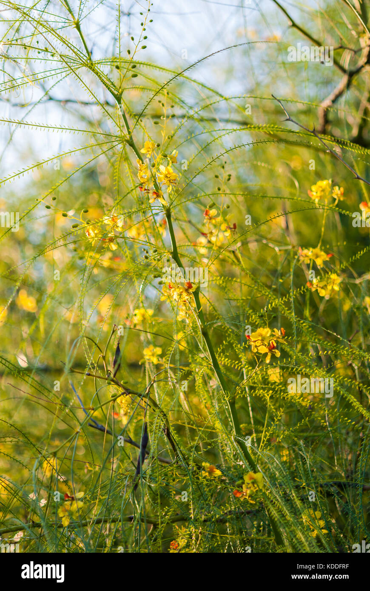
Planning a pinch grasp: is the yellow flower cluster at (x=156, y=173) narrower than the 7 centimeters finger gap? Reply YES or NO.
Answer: YES
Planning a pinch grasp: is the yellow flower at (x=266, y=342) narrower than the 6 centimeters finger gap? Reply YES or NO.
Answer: YES
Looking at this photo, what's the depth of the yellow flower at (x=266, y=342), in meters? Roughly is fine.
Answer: Roughly 0.66 meters from the viewpoint.
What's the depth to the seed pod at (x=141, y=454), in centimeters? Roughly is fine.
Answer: 60 centimeters.
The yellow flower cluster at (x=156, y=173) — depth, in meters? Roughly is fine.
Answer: Roughly 0.66 meters.
